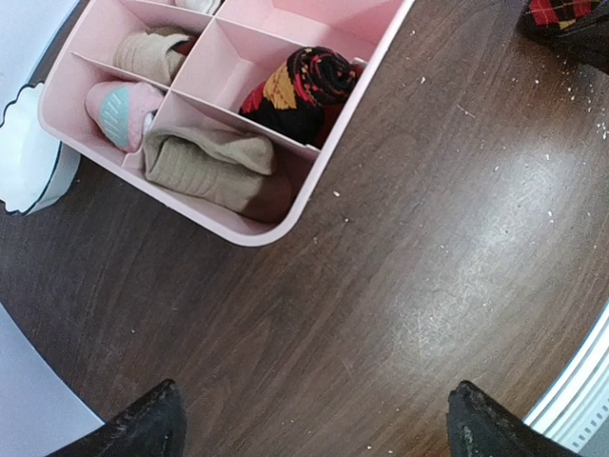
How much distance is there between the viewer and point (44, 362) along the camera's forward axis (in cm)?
29.0

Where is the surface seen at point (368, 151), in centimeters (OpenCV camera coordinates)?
(4.4, -6.7, 24.3)

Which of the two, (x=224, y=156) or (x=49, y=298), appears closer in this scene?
(x=224, y=156)

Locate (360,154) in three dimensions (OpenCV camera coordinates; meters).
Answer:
(0.037, -0.065, 0.244)

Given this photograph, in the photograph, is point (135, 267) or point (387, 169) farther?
point (135, 267)

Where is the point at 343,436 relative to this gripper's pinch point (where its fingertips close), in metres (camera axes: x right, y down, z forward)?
(0.028, 0.132, 0.167)

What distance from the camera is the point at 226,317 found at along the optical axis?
26.1 cm

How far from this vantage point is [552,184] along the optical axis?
230 millimetres

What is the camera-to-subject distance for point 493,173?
235 mm

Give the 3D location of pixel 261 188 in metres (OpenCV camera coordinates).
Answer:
(-0.034, -0.032, 0.206)

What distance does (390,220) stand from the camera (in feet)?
0.80

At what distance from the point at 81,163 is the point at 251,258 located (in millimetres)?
211

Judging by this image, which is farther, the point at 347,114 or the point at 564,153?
the point at 564,153

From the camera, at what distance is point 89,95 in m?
0.21

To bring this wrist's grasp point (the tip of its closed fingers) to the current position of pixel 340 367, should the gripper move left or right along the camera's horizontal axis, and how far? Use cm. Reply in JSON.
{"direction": "right", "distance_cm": 2.2}

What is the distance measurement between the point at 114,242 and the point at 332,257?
0.675 ft

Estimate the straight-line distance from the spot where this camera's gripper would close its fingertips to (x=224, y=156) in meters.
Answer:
0.14

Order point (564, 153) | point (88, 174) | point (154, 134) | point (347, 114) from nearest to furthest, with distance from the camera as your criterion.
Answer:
point (347, 114) < point (154, 134) < point (564, 153) < point (88, 174)

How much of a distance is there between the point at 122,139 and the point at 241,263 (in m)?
0.14

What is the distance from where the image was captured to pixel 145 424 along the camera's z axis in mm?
69

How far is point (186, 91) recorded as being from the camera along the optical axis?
0.20 meters

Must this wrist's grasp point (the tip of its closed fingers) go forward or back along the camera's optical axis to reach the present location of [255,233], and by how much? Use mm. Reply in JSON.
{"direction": "forward", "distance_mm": 84}

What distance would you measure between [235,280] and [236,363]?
76 millimetres

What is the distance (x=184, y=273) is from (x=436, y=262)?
0.694 ft

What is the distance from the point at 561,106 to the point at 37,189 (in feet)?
1.78

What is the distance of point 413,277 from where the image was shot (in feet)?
0.81

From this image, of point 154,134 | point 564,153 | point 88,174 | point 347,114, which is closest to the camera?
point 347,114
